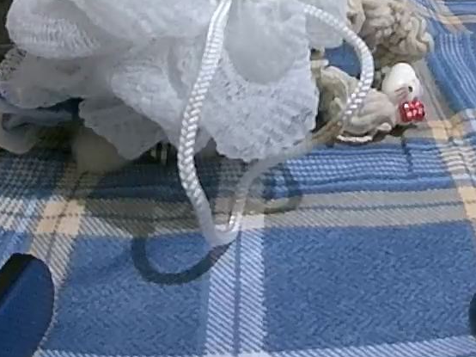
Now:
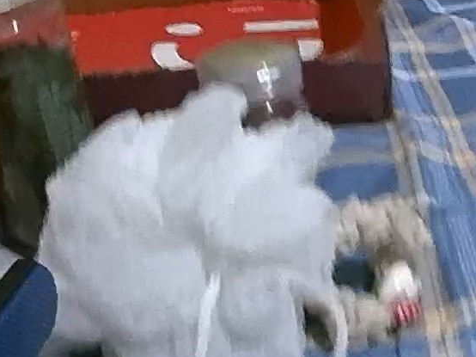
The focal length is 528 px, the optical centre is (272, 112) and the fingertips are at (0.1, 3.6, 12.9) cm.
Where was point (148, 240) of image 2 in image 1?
out of view
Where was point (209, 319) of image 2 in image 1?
[217, 38]
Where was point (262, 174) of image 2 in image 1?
out of view
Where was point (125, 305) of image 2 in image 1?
[129, 4]
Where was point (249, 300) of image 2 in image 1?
[262, 26]
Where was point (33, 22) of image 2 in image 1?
out of view
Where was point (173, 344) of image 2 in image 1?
[177, 55]
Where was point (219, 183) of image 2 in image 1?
out of view
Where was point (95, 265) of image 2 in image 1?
out of view
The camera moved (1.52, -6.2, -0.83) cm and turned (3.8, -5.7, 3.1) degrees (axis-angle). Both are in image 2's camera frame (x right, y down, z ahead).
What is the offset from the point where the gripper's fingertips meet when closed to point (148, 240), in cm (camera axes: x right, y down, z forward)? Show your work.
Same point in image 1: out of view, so can't triangulate
Depth ~ 12.6 cm
Right of the camera ~ -3.1 cm
Down from the camera ~ 3.2 cm
From the fingertips = (right, down, depth) - fingertips = (-3.1, 3.2, 12.6) - (0.1, 3.6, 12.9) = (-3.2, -0.4, -0.3) cm
Would the fingertips close on that exact spot? maybe
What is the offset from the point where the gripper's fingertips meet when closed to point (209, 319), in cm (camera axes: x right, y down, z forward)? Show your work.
Same point in image 1: (217, 38)
Lens distortion: noticeable, but triangulation still works here
With the camera's turn undone = (217, 38) rotated by (-3.8, 5.7, -3.1) degrees = (267, 75)
Disparity in y = 75 - 319 = -244 px
Pixels from centre = 75 - 112 = -37 px
Depth = (focal length * move down - pixels from centre * move ahead) / disparity = (528 * (-6.2) - (-37) * (-0.83)) / (-244) = (-3273.6 - 30.71) / (-244) = -3304.31 / (-244) = 13.5 cm
Right of the camera ~ -1.7 cm
Down from the camera ~ 5.6 cm
From the fingertips = (right, down, depth) - fingertips = (-1.7, 5.6, 13.5) - (0.1, 3.6, 12.9) = (-1.8, 2.0, 0.6) cm
Would the fingertips close on that exact spot? no
